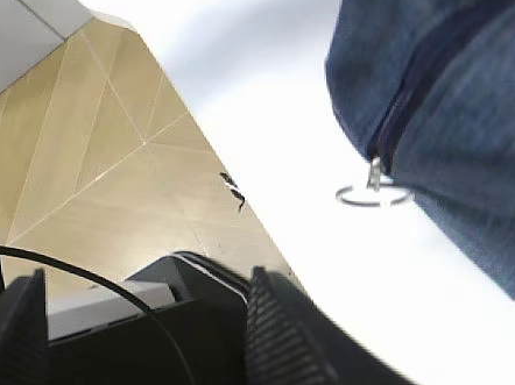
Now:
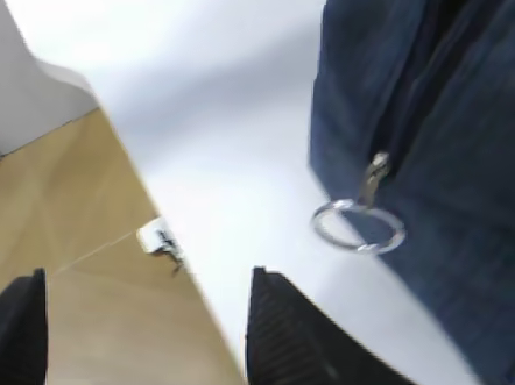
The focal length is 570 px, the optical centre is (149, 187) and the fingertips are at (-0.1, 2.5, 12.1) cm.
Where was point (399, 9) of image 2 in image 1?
[381, 71]
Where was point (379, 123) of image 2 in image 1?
[371, 139]
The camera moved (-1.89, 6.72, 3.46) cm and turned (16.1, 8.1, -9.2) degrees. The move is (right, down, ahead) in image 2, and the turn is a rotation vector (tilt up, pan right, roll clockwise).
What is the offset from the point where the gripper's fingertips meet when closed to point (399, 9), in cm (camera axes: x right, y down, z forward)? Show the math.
In image 1: (381, 71)
Lens distortion: small
Without the rotation = (381, 71) rotated by (-16.1, -8.1, 9.2) degrees = (292, 264)
Disparity in y = 264 - 9 = 255 px
Pixels from centre = 264 - 187 = 77 px
Depth = (focal length * move down - pixels from centre * move ahead) / disparity = (570 * 6.72 - 77 * 3.46) / 255 = (3830.4 - 266.42) / 255 = 3563.98 / 255 = 14.0 cm
Right of the camera = (x - centre x) * depth / focal length = (399 - 149) * 14.0 / 570 = 6.1 cm
Down from the camera = (y - centre y) * depth / focal length = (9 - 187) * 14.0 / 570 = -4.4 cm
From the fingertips = (right, down, depth) - fingertips = (6.1, -4.4, 14.0) - (-0.1, 2.5, 12.1) = (6.2, -6.9, 1.9) cm
Would the fingertips close on that exact spot? no
